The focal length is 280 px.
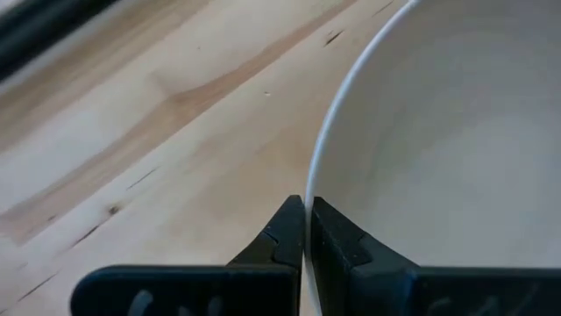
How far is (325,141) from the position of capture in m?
0.107

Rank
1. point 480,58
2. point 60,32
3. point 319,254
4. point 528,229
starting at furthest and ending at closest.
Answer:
1. point 60,32
2. point 528,229
3. point 480,58
4. point 319,254

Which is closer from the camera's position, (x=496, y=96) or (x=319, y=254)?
(x=319, y=254)

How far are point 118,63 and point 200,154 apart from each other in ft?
0.276

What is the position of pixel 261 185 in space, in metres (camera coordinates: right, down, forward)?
(-0.015, 0.018, 0.206)

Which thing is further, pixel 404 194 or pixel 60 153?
pixel 60 153

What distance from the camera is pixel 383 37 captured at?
0.348 feet

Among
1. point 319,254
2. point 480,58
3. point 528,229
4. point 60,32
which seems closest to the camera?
point 319,254

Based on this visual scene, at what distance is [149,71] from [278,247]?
180mm

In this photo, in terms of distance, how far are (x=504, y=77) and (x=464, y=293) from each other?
135 mm

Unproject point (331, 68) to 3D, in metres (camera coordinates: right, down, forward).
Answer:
(0.036, -0.067, 0.208)

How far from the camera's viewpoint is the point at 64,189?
0.636ft

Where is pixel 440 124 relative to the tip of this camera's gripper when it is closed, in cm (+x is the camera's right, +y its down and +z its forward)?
(6.3, -3.6, 2.2)

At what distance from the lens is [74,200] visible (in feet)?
0.638

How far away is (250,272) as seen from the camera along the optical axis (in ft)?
0.116

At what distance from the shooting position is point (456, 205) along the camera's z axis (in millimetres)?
140

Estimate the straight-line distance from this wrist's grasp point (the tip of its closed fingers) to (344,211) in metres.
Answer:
0.020

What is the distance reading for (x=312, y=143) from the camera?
209mm

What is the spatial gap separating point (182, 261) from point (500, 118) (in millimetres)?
210

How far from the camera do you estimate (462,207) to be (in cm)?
14.1

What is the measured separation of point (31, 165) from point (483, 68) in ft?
0.897

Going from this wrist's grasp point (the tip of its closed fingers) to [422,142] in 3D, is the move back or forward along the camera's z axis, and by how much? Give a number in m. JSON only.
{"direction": "forward", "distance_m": 0.022}

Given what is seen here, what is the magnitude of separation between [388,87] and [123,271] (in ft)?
0.368

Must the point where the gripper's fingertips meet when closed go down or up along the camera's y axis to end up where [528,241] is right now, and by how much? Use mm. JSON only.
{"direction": "down", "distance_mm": 23}

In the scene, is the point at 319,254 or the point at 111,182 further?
the point at 111,182

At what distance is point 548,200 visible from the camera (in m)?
0.145

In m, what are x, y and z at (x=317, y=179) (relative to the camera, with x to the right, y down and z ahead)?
(0.014, 0.007, 0.109)
